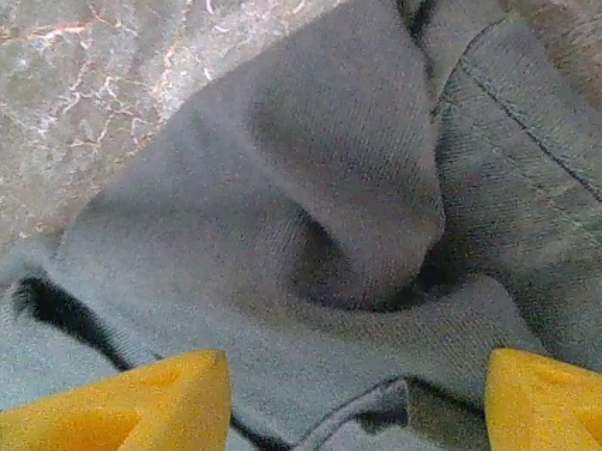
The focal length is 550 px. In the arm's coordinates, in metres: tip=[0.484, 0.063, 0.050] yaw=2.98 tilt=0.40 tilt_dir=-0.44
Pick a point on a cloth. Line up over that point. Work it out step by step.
Cloth: pixel (392, 200)
Spot straight below the gripper: (371, 351)
Gap right in the picture ≈ 0.002 m
Gap up in the picture ≈ 0.028 m
Picture right, in the arm's axes = (cos(yaw), sin(yaw)) = (cos(2.98), sin(2.98)) = (-0.987, 0.161)
Picture up, in the arm's axes = (-sin(yaw), cos(yaw)) = (-0.161, -0.987)
Move = gap right × picture right + gap up × picture up = 0.002 × (-0.987, 0.161) + 0.028 × (-0.161, -0.987) = (-0.006, -0.027) m
Target = tip + move = (0.484, 0.063) + (-0.006, -0.027) = (0.478, 0.036) m
Length of the move = √((-0.006)² + (-0.027)²) = 0.028 m
Already lined up (within 0.02 m)? 0.028 ≥ 0.02, so no
